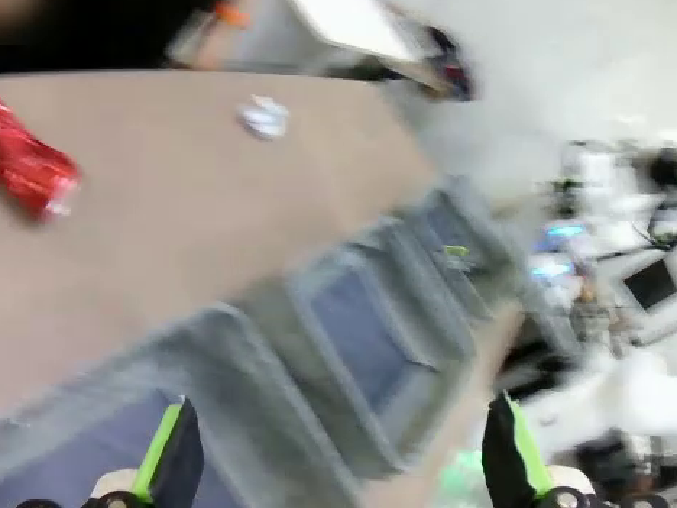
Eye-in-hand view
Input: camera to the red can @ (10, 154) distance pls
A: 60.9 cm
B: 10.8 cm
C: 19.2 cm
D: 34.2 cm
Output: D
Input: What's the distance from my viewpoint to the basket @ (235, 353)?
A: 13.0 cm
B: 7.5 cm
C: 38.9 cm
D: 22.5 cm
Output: C
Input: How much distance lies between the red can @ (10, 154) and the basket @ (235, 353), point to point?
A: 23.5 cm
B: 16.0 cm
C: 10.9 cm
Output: A
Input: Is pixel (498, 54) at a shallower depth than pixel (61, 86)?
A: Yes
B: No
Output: B
